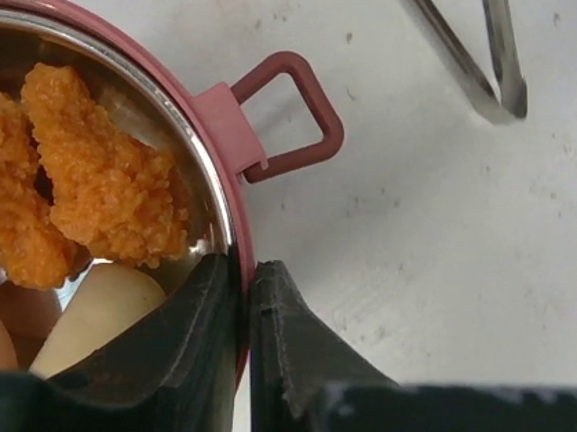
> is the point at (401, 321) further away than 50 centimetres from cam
No.
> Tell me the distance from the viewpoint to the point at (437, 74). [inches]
~11.9 inches.
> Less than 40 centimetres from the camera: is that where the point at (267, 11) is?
Yes.
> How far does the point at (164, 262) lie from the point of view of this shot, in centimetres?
~15.9 centimetres.
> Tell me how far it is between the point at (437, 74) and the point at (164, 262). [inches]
~7.8 inches.
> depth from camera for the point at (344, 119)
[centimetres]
~30.1 centimetres.
